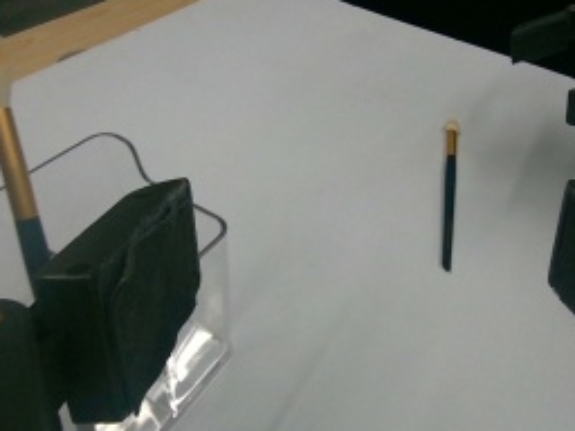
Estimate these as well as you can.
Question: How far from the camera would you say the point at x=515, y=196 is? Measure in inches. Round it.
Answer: 13 in

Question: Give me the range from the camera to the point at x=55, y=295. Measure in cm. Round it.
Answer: 7 cm

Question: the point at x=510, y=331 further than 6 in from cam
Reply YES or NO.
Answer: YES

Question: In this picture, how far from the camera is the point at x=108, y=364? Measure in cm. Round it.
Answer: 7 cm

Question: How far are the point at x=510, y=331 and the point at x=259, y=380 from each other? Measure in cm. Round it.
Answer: 14 cm

